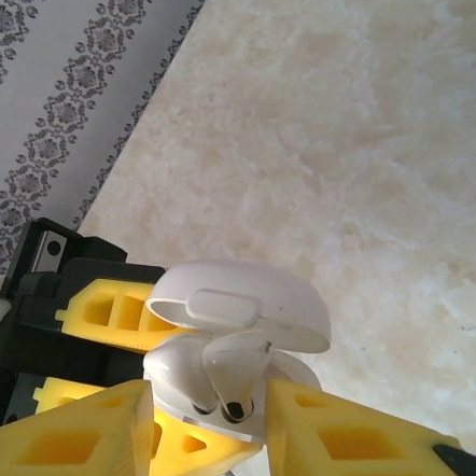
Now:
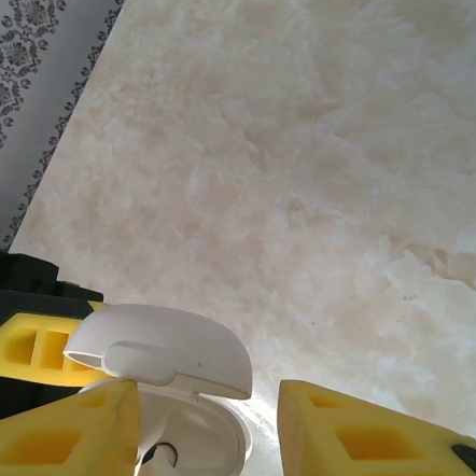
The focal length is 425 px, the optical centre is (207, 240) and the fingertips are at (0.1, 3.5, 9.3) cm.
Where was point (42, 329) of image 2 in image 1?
[119, 293]
